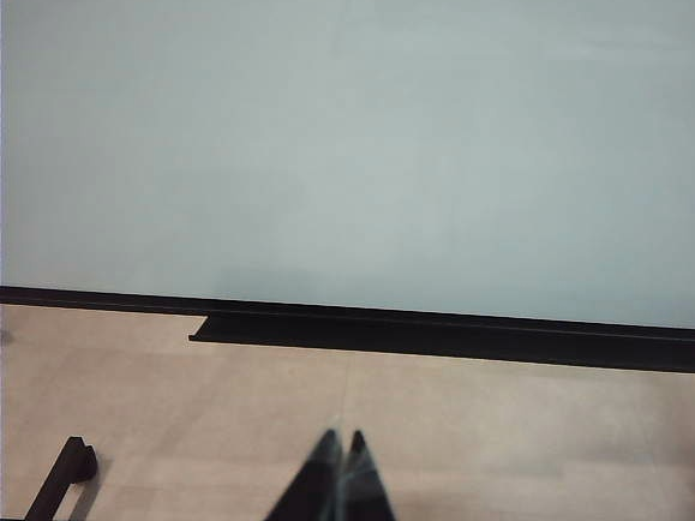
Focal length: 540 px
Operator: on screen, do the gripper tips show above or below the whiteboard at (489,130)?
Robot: below
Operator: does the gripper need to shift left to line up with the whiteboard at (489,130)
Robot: no
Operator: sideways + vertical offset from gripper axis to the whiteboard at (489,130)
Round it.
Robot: 9 cm to the right, 8 cm down
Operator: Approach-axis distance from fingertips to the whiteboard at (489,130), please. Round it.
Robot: ~42 cm
